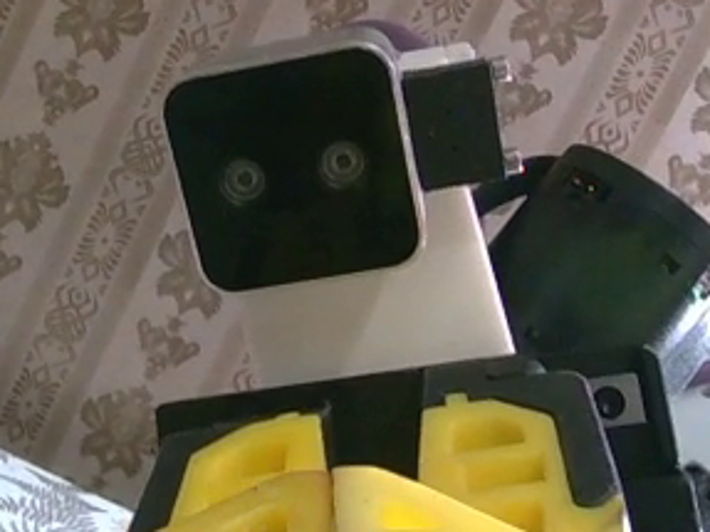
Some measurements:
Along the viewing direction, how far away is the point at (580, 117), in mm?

665

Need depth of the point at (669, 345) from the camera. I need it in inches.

10.1

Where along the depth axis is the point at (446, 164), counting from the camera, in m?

0.170

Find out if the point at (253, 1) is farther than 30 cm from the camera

Yes.

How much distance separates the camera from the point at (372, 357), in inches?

7.0

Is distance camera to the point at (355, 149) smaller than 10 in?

Yes.

